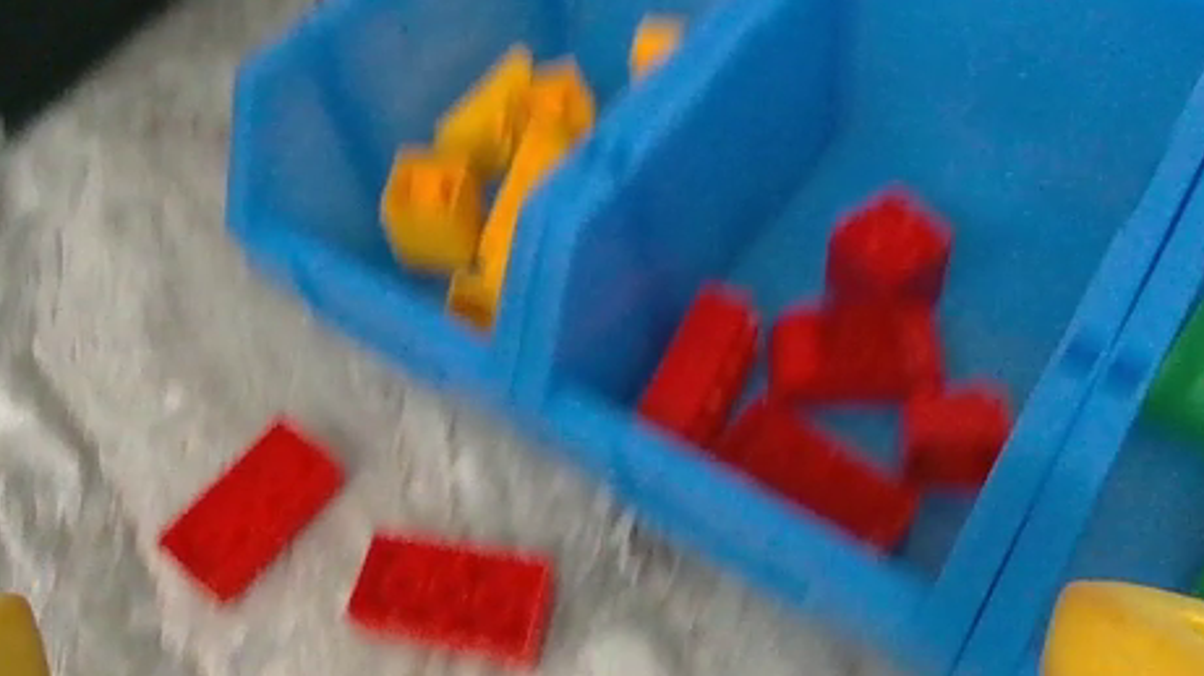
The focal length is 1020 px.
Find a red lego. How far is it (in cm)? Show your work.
Position in the image: (280, 486)
Opposite edges: (191, 574), (318, 447)
Span in pixels = sqrt((318 - 191)^2 + (574 - 447)^2) = 180 px
Real span: about 6.2 cm
Depth = focal length * real span / span in pixels = 1020 * 6.2 / 180 = 35.1 cm
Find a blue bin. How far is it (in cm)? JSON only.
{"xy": [1140, 507], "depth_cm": 33.4}
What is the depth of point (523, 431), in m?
0.40
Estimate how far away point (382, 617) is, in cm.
33.3
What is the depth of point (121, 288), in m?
0.48
